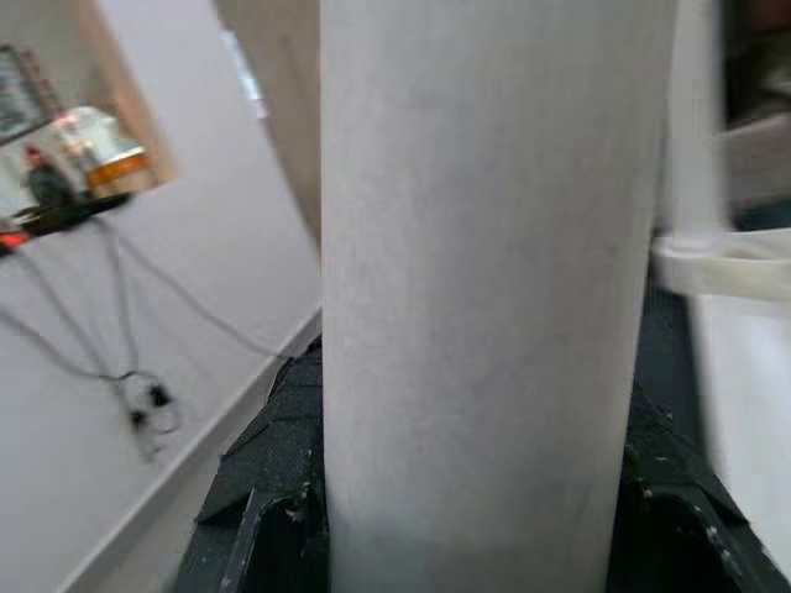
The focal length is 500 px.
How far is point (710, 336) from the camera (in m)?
0.290
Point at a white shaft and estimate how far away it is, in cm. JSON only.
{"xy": [492, 126], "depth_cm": 5.2}
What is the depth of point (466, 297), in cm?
5.3
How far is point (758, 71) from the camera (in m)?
0.796
